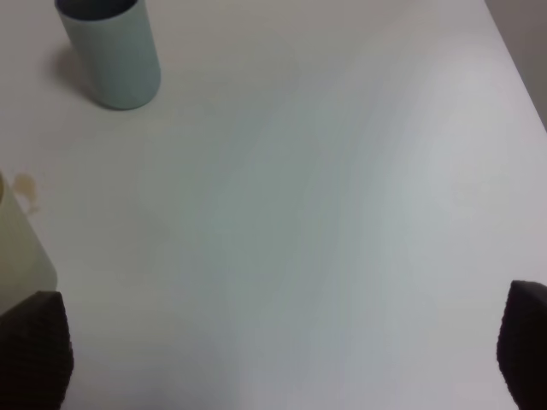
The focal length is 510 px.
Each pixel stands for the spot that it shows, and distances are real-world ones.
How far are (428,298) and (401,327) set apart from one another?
0.100ft

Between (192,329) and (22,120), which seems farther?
(22,120)

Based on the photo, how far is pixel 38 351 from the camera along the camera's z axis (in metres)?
0.103

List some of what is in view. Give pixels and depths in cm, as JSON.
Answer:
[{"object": "small yellowish stain", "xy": [23, 184], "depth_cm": 41.9}, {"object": "teal cup", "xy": [112, 51], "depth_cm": 40.5}]

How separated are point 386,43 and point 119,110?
27.3 cm

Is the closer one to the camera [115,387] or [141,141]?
[115,387]

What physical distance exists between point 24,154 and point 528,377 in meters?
0.428

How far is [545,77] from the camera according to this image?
50.3 centimetres

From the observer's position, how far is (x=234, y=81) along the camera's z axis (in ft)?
1.620

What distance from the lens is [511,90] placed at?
48.4cm

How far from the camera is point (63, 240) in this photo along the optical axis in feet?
1.270

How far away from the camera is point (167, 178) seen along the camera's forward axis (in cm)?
42.2

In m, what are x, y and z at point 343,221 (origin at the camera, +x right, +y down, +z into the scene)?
(0.055, 0.010, 0.395)

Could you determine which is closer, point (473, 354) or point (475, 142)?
point (473, 354)

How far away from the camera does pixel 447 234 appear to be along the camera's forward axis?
1.271ft

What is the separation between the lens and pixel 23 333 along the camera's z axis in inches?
3.82

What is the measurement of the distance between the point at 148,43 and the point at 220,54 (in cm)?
10.4

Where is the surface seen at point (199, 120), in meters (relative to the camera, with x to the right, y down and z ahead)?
(-0.064, -0.078, 0.462)
